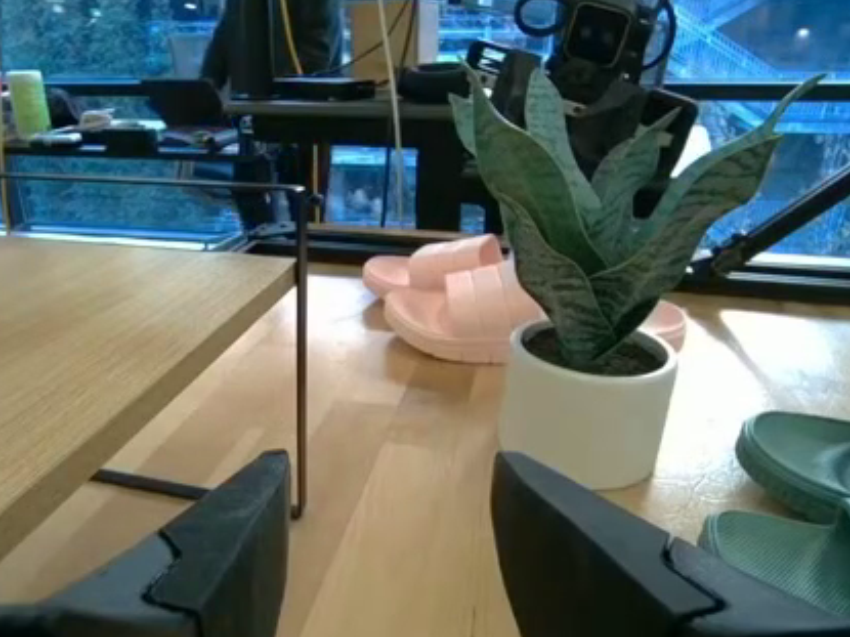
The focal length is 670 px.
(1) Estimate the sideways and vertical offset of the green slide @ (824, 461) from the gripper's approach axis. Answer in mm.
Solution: 262 millimetres to the right, 120 millimetres down
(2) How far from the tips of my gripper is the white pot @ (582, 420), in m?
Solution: 0.304 metres
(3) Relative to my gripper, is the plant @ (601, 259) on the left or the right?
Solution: Right
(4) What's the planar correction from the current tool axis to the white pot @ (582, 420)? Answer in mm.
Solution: 132 millimetres to the right, 104 millimetres down
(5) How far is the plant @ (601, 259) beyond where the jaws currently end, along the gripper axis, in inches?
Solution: 9.6 inches
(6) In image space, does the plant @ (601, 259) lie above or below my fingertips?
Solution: Above
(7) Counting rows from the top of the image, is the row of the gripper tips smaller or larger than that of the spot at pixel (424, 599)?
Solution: Smaller
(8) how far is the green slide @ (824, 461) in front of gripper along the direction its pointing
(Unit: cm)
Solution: 23.2 centimetres
